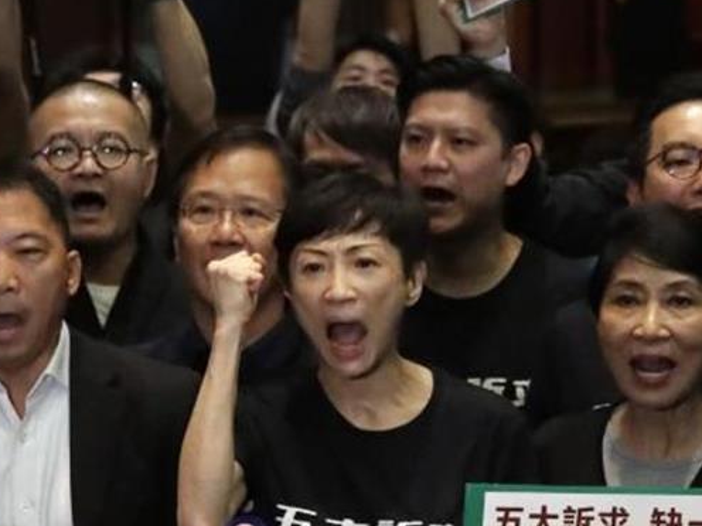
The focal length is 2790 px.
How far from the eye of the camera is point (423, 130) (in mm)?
4140

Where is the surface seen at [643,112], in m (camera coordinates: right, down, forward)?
(0.43, -0.22, 4.10)

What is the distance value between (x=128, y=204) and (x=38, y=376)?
2.00ft

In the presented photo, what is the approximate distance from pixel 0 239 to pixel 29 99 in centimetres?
113

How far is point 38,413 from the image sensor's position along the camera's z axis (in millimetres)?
3693

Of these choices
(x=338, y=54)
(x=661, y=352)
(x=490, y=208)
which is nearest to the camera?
(x=661, y=352)

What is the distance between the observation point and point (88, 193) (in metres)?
4.24

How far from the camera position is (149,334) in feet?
13.8

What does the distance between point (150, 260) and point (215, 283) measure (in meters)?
0.61

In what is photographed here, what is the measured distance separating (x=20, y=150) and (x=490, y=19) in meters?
0.82

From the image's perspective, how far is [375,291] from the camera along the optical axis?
354cm

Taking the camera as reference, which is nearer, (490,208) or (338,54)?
(490,208)

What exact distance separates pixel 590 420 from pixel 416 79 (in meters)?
0.90

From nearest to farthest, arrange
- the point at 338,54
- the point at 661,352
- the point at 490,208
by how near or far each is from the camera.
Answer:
the point at 661,352
the point at 490,208
the point at 338,54

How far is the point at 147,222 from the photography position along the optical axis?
15.1 feet

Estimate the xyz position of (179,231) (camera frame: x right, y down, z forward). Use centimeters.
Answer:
(-25, -5, 403)

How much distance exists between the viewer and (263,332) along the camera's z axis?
3989mm

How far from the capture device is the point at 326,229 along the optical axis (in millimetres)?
3592

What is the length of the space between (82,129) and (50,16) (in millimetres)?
2452

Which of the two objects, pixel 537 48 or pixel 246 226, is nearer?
pixel 246 226

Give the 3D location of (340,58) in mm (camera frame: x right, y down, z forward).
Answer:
(-20, -376, 5119)

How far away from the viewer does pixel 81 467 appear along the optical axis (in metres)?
3.62

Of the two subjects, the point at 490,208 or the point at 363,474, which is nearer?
the point at 363,474
